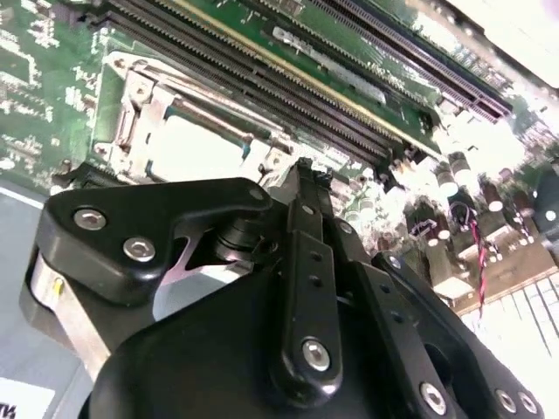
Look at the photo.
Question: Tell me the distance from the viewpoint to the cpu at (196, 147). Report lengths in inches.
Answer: Close to 6.6 inches.

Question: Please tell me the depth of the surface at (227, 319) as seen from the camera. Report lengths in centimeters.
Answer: It's 7.0 centimeters away.

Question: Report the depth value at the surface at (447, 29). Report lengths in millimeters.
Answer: That's 124 millimeters.

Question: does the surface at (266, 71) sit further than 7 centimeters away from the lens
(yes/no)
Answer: yes

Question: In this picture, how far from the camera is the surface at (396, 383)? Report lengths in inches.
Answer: Roughly 2.6 inches from the viewpoint.

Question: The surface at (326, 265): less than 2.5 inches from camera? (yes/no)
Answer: no

